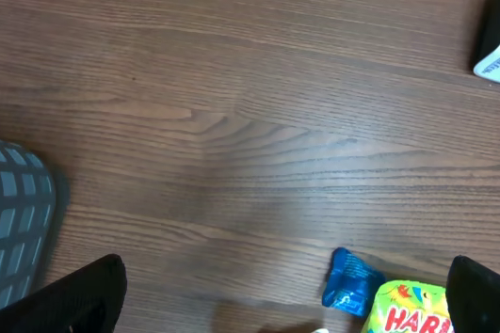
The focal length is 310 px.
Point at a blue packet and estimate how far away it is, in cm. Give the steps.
Position in the image: (355, 280)
Edge pixels: (338, 308), (362, 260)
Apparent span = sqrt((362 - 338)^2 + (308 - 260)^2) = 54 px
Actual span: about 5.4 cm
Distance = focal length * actual span / apparent span = 310 * 5.4 / 54 = 31.0 cm
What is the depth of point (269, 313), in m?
0.331
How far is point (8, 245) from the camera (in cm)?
23.6
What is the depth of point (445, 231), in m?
0.345
